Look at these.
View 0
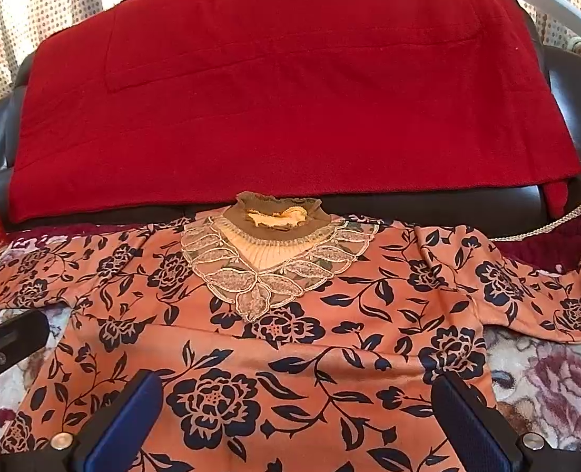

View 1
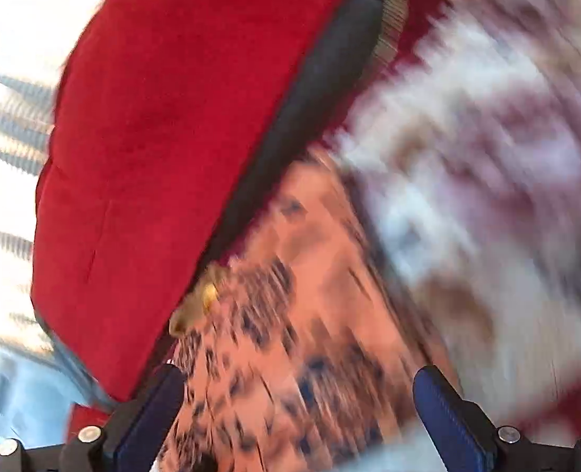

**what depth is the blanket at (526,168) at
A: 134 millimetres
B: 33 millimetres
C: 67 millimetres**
A

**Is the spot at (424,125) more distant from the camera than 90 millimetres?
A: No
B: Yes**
B

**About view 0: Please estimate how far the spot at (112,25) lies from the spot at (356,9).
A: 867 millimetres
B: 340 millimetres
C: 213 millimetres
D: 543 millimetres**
D

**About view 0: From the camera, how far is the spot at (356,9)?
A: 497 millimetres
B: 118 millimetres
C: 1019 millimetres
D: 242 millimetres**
A

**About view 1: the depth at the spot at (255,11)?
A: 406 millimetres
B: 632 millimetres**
A

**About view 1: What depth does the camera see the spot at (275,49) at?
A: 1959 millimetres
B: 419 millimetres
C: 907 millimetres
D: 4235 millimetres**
B

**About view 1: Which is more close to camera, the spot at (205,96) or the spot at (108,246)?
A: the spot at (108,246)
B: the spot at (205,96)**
B

